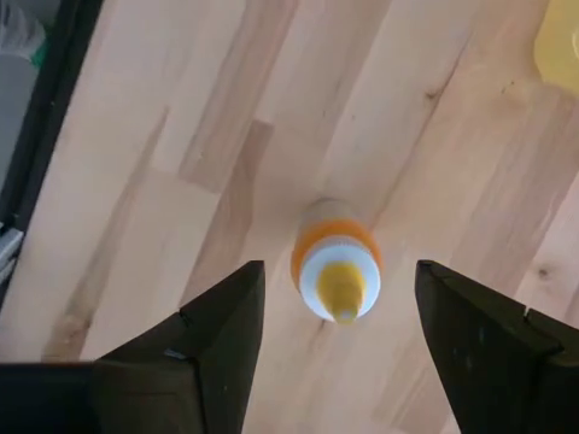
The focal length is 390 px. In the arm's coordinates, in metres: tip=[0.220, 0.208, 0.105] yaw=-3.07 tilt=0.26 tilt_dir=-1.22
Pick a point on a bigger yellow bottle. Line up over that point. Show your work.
Bigger yellow bottle: at (335, 253)
Spot straight below the gripper: (349, 270)
Gap right in the image: about -0.005 m
Gap up in the image: about 0.003 m
Image right, in the arm's axes = (cos(yaw), sin(yaw)) = (cos(-3.07), sin(-3.07)) = (-0.997, -0.072)
Image up, in the arm's axes = (-sin(yaw), cos(yaw)) = (0.072, -0.997)
Move = gap right * image right + gap up * image up = -0.005 * (-0.997, -0.072) + 0.003 * (0.072, -0.997) = (0.005, -0.003) m
New position = tip + move = (0.220, 0.208) + (0.005, -0.003) = (0.225, 0.205) m
Distance to move = sqrt(0.005^2 + (-0.003)^2) = 0.006 m
Already lined up (within 0.02 m)? 0.006 < 0.02, so yes
